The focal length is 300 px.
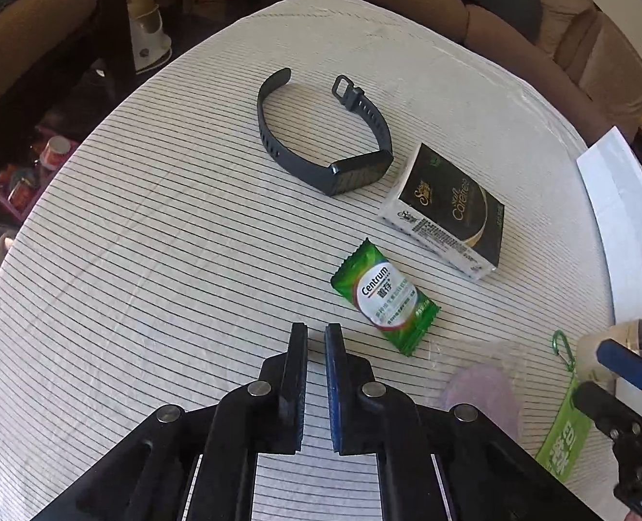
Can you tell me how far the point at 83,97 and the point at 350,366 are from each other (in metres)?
1.002

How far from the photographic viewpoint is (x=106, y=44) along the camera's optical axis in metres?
0.415

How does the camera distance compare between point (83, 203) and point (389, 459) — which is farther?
point (83, 203)

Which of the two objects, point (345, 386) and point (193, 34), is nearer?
point (345, 386)

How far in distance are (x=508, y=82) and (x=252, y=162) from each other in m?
0.454

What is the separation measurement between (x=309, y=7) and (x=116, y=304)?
1.224ft

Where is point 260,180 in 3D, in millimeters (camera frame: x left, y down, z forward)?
(33, -44, 156)

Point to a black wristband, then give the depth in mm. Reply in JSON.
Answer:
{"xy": [361, 172], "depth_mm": 155}

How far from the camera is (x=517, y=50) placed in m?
0.602

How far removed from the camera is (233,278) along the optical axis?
13.3 centimetres

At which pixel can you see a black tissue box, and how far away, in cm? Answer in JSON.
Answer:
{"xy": [449, 216], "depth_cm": 14.8}

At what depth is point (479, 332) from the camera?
158 millimetres

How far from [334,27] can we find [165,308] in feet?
1.055

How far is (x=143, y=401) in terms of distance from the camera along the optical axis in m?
0.101

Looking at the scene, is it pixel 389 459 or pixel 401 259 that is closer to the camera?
pixel 389 459

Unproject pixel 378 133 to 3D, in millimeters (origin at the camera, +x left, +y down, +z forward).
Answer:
(-39, -86, 186)

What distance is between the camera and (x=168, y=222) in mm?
133

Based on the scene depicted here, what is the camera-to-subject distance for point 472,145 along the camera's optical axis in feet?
0.752

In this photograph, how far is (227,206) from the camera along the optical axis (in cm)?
14.5

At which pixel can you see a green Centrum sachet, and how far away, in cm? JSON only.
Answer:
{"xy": [383, 296], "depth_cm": 14.1}
